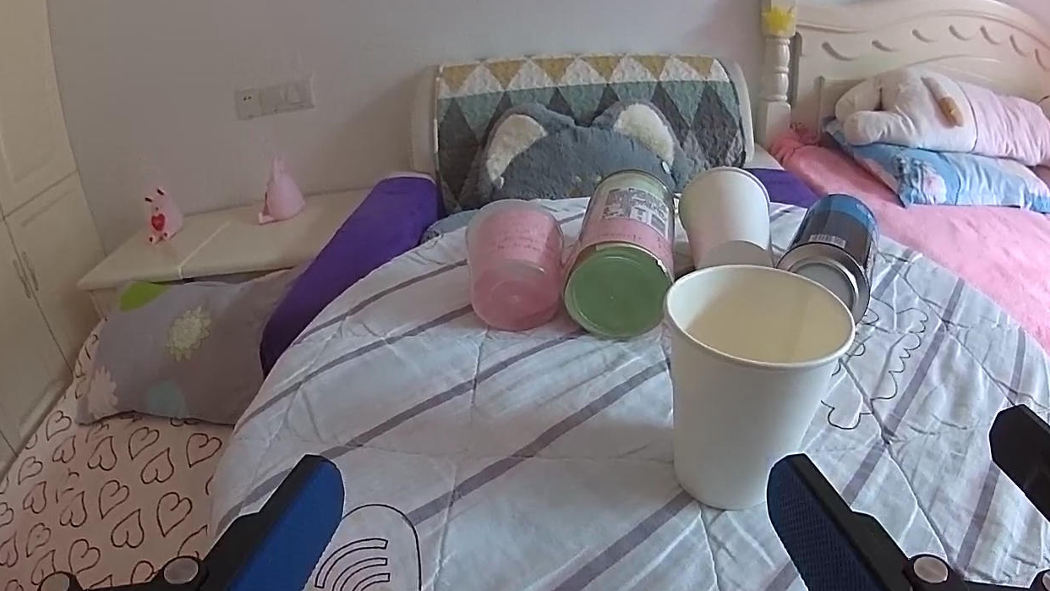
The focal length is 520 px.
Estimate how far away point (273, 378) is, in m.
0.299
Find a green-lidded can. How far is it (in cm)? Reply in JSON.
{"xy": [621, 265], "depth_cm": 29.1}
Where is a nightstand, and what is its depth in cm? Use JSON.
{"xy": [225, 248], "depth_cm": 109.8}
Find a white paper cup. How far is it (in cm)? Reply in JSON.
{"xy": [748, 380], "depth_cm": 16.1}
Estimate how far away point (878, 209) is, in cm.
83.9
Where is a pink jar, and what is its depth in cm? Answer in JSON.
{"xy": [516, 265], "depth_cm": 30.4}
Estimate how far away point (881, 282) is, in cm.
34.9
